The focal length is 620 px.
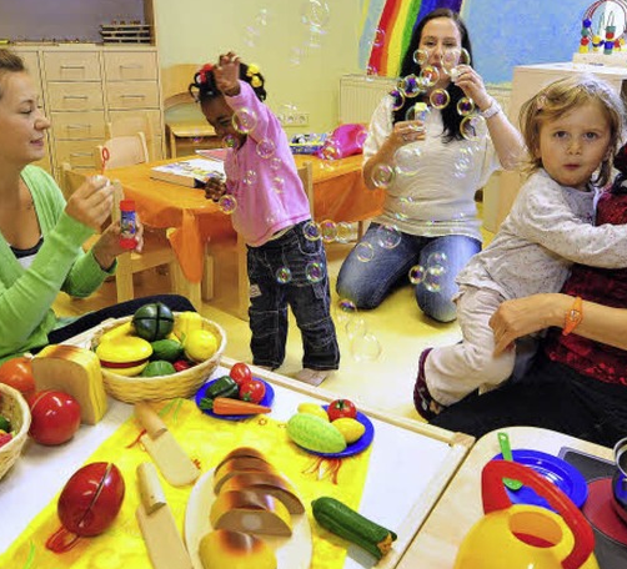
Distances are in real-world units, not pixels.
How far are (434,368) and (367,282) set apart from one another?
108cm

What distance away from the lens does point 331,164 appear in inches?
115

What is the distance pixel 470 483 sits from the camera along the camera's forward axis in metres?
0.85

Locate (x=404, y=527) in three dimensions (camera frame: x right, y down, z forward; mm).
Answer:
(116, 309, 800)

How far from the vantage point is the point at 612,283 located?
1.21m

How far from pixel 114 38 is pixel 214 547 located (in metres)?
3.99

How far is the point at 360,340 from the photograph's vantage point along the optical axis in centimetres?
239

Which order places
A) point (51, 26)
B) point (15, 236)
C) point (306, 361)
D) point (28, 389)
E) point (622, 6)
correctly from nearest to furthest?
point (28, 389) → point (15, 236) → point (306, 361) → point (622, 6) → point (51, 26)

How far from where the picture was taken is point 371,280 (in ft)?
9.07

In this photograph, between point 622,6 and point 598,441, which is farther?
point 622,6

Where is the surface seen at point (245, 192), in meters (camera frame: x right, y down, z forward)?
(-0.21, -0.29, 1.95)

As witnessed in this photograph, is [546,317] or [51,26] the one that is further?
[51,26]

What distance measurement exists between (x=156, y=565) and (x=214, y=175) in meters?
1.92

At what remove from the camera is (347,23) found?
4645 mm

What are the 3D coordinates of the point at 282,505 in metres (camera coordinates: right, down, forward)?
(-0.04, 0.28, 0.80)

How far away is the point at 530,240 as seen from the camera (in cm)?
147

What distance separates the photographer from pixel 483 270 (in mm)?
1606

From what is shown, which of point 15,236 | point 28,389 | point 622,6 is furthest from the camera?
point 622,6

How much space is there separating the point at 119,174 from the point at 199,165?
335mm

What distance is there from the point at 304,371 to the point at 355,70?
319cm

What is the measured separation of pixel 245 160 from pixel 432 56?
2.71ft

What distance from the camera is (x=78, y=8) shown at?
4.14 meters

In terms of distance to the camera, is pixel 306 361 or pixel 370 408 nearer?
pixel 370 408
